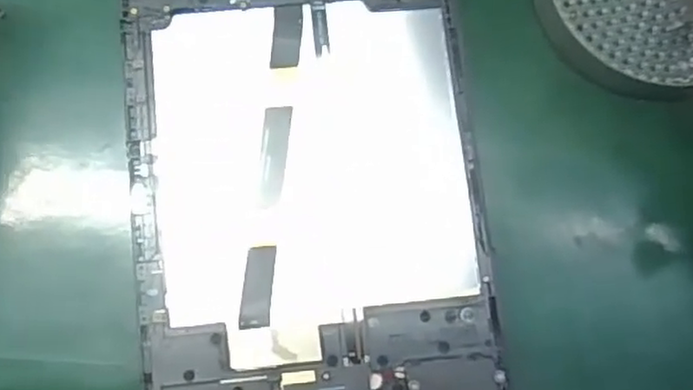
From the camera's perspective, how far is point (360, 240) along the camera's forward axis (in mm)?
291

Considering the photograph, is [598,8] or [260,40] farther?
[598,8]

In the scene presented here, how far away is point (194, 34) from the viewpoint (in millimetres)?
295

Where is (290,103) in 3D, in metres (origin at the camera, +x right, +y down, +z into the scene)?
(-0.025, -0.041, 0.295)

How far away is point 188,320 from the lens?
278mm

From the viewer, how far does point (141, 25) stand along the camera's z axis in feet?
0.956

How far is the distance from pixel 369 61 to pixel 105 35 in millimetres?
131

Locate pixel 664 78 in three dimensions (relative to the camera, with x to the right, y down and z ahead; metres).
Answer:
(0.150, -0.055, 0.324)

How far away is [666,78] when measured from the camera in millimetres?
324

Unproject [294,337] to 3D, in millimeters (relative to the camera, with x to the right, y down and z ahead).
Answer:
(-22, 59, 282)

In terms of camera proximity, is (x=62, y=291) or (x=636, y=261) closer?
(x=62, y=291)

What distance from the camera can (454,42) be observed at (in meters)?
0.306

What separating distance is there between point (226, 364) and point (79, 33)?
0.568 feet

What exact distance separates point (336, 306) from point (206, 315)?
0.180 feet

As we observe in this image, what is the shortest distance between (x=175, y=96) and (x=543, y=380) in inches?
8.25

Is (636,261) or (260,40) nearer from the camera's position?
(260,40)

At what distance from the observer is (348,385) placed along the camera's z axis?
0.913 ft

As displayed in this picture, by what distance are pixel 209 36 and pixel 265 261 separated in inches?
4.06

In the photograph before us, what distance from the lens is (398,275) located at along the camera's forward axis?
0.289m

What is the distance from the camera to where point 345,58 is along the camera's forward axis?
0.982 feet

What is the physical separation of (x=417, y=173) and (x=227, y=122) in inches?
3.39
